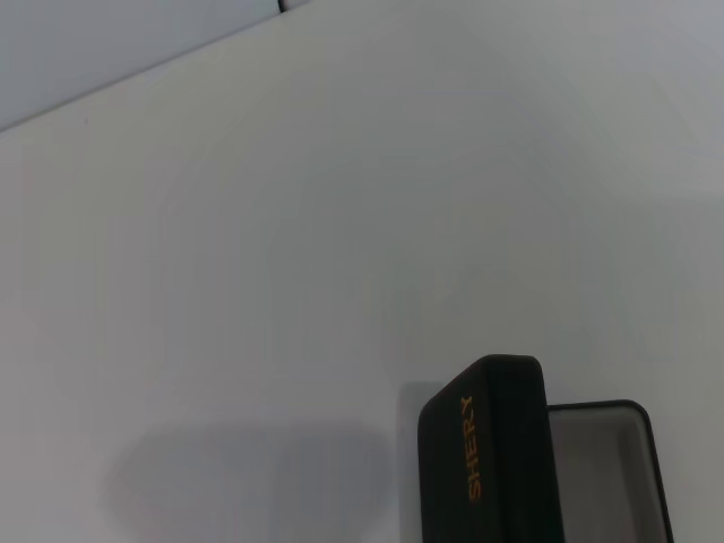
> So how far away from us is point (137, 101) in this picture? Measure in inches. A rough figure will do.
Looks like 16 inches.
> What distance is point (205, 403) from the camera at? Measure in inches. A rough figure will do.
The depth is 13 inches.
> How far back from the lens is point (195, 463)? Measure in inches. A rough figure will do.
Close to 12 inches.
